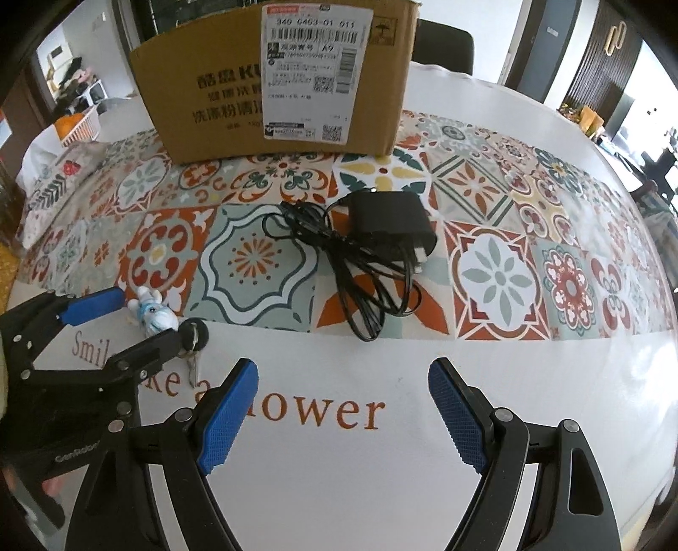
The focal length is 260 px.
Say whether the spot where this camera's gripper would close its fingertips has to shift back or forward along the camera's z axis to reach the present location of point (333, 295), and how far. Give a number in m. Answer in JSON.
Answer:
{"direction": "forward", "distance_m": 0.038}

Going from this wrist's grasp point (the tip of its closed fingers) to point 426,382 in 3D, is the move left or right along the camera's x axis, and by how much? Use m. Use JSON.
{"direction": "right", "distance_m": 0.049}

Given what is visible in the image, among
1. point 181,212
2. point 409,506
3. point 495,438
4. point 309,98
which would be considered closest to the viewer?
point 495,438

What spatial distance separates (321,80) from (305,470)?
0.865ft

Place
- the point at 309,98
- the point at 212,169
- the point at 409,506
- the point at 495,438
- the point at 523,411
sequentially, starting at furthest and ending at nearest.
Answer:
the point at 212,169 → the point at 309,98 → the point at 523,411 → the point at 409,506 → the point at 495,438

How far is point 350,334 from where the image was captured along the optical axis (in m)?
0.157

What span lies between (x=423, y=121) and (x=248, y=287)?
0.925 feet

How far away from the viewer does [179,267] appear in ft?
0.570

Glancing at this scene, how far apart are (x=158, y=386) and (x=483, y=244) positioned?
0.265m

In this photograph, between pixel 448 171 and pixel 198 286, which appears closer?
pixel 198 286

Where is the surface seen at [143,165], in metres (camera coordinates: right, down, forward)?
(-0.256, -0.162, 0.233)

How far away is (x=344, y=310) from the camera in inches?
6.30

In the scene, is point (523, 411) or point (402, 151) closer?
point (523, 411)

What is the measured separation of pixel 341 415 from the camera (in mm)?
138

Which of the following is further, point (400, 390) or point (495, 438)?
point (400, 390)

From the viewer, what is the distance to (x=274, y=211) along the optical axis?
0.195 meters

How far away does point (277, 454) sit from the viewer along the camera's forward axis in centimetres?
12.7

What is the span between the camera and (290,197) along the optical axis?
20.1 cm

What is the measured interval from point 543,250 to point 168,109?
0.369 m

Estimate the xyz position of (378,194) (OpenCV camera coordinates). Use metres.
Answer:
(0.024, -0.066, 0.166)

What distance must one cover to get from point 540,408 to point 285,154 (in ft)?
1.012

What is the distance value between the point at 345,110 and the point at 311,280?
14.2 centimetres

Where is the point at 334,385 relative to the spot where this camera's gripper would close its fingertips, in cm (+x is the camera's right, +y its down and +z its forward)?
(-0.6, 1.8, 1.5)

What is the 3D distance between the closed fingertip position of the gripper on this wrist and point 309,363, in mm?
29

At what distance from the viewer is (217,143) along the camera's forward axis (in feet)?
0.658

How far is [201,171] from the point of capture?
21.9cm

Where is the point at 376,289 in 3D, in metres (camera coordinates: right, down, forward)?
(0.021, -0.002, 0.164)
